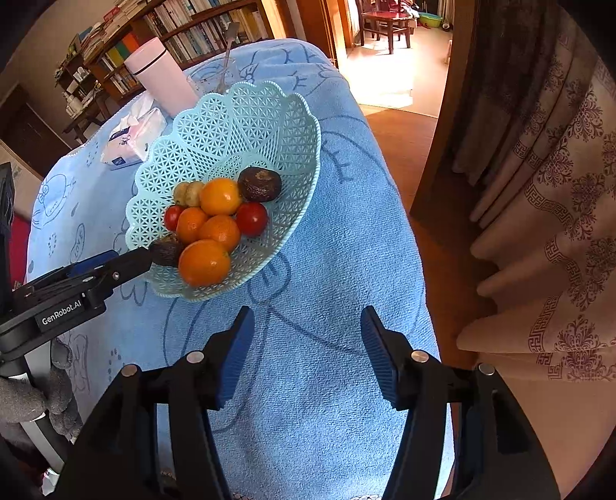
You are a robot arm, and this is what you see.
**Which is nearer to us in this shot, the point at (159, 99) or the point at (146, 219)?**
the point at (146, 219)

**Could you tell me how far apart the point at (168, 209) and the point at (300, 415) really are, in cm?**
22.2 centimetres

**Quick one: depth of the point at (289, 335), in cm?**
16.9 centimetres

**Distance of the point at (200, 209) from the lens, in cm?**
20.3 centimetres

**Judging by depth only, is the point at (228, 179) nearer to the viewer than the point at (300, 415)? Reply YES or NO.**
NO

